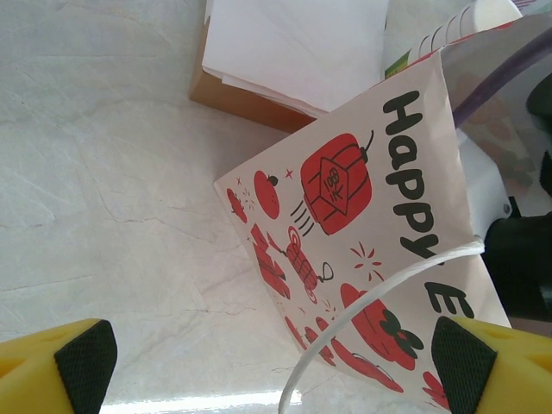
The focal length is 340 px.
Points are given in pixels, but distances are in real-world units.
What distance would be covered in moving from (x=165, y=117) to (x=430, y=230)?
0.282 metres

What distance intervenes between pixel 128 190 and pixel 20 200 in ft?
0.277

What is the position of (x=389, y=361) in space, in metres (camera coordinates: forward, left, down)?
(0.200, -0.070, 0.092)

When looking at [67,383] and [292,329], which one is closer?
[67,383]

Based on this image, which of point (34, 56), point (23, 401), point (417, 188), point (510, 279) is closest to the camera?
point (23, 401)

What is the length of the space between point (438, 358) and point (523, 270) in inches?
4.26

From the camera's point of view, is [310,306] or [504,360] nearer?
[504,360]

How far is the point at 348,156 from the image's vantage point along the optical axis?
6.18 inches

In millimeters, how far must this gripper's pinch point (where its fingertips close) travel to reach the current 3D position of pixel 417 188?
83

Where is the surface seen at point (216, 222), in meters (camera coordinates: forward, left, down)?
(0.347, 0.055, 0.014)

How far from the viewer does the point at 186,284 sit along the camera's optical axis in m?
0.326

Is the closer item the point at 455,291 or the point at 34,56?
the point at 455,291

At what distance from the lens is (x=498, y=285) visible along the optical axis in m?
0.173

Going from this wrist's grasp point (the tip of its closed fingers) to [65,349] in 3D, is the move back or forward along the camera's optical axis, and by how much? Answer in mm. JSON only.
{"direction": "back", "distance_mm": 20}

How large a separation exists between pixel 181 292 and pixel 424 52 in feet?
1.118

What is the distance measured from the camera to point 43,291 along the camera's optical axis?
10.85 inches

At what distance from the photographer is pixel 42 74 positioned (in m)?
0.296

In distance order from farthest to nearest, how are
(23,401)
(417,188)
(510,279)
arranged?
(510,279) → (417,188) → (23,401)

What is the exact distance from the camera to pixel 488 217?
18.9cm

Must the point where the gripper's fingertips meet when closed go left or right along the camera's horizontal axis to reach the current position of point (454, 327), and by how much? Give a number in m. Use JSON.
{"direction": "right", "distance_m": 0.044}

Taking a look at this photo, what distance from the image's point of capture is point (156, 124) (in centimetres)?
33.3

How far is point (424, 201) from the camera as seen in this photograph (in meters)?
0.134

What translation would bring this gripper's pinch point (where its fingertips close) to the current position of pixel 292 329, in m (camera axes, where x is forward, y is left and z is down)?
(0.236, -0.020, 0.082)

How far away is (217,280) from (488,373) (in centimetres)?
28.9

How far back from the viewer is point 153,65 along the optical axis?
1.115ft

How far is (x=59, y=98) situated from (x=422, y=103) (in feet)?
1.009

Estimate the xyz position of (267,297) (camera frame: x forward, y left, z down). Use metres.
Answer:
(0.360, 0.004, 0.095)
